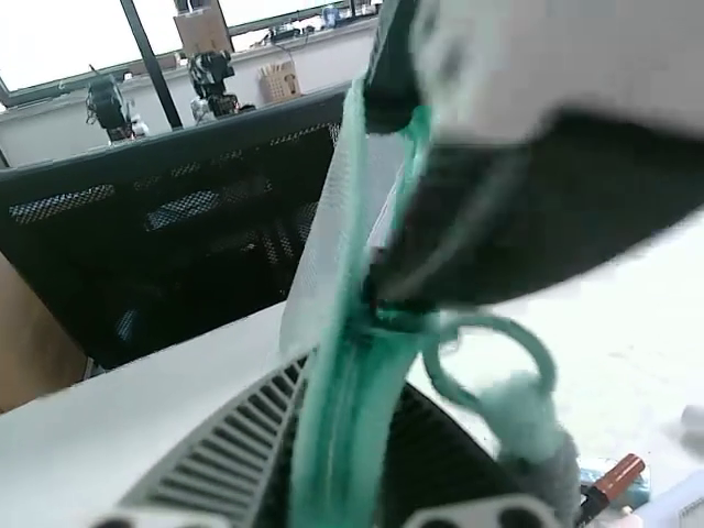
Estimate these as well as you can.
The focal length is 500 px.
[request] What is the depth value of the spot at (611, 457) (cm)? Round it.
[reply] 26
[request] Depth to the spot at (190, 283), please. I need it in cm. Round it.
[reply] 57
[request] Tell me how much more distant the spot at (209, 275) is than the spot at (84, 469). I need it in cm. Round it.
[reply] 19
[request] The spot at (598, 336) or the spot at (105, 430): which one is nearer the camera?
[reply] spot at (598, 336)
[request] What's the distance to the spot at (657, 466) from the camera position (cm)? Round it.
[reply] 25
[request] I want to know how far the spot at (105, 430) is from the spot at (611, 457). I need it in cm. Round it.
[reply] 37
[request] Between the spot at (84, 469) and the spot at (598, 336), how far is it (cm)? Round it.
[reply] 39
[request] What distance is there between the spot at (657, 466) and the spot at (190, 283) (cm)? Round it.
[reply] 48
